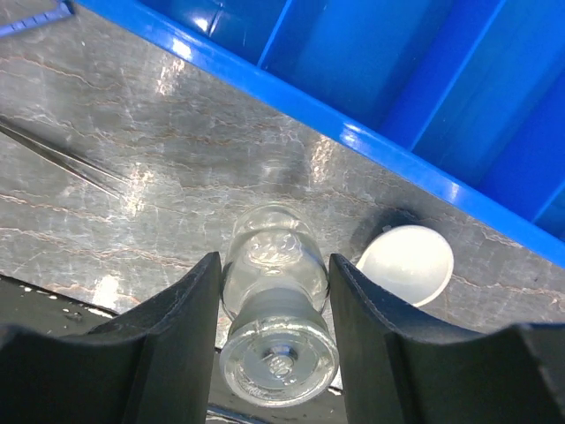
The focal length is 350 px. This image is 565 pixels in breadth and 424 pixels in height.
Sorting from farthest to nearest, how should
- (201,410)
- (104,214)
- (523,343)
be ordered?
(104,214), (201,410), (523,343)

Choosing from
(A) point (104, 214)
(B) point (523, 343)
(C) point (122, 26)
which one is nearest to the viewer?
(B) point (523, 343)

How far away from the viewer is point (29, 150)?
0.22m

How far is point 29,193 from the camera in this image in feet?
0.77

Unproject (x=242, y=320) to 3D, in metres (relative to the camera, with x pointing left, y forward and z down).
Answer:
(0.012, 0.108, 0.034)

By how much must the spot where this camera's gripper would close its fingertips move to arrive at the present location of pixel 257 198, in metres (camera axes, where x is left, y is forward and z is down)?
(0.014, 0.091, -0.031)

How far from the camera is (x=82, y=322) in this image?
272mm

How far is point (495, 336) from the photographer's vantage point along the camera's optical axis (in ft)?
0.13

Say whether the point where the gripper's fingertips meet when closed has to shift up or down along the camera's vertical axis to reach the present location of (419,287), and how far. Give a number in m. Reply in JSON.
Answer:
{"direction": "down", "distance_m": 0.033}

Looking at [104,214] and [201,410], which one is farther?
[104,214]

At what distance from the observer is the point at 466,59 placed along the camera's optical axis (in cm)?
15.3

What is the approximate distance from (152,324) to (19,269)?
0.802ft

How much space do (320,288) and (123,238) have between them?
0.17 m

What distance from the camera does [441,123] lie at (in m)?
0.22

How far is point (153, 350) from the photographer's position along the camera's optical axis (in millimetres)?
62

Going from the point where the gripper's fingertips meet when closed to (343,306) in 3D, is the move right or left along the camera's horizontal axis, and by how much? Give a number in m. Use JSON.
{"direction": "right", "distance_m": 0.022}

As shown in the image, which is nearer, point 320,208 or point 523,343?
point 523,343

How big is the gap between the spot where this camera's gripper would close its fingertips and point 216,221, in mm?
107

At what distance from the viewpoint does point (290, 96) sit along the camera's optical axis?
13.6 cm

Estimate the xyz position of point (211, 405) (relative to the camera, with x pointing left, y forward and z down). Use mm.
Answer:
(61, 302, 170)

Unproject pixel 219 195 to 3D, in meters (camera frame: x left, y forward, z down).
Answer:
(0.042, 0.239, -0.012)

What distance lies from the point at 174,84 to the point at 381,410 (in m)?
0.20

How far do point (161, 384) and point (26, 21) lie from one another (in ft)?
0.75

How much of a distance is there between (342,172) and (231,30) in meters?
0.11

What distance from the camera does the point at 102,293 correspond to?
0.26 m

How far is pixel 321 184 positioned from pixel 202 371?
0.526 ft

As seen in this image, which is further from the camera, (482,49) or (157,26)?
(482,49)
